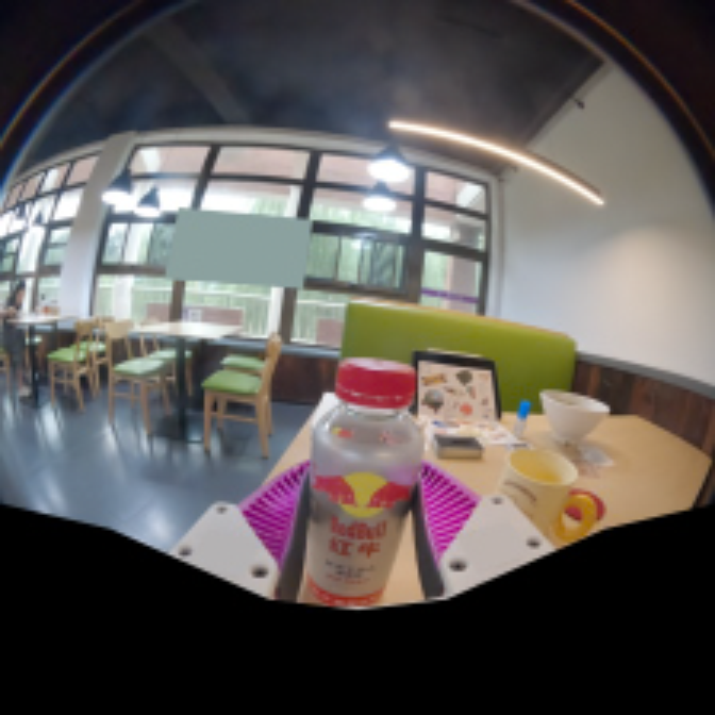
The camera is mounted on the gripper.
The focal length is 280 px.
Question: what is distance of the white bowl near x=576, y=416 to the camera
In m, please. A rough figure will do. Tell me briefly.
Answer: 0.4 m, roughly.

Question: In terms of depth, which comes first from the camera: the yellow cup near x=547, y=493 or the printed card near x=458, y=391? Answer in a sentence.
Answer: The yellow cup is closest.

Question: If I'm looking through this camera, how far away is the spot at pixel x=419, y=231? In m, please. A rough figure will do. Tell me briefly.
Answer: About 3.0 m from the camera.

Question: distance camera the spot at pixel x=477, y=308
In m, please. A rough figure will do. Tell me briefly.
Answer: 3.1 m or so.

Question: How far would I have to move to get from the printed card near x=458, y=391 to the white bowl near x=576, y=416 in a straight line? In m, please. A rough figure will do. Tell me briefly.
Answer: Estimated: 0.3 m.

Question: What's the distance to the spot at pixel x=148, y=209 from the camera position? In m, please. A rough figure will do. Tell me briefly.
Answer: Roughly 1.6 m from the viewpoint.

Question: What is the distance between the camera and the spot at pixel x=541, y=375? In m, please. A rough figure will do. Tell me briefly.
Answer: 1.2 m from the camera.

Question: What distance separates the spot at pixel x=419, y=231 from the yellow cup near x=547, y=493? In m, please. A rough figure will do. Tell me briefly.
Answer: Roughly 3.2 m.

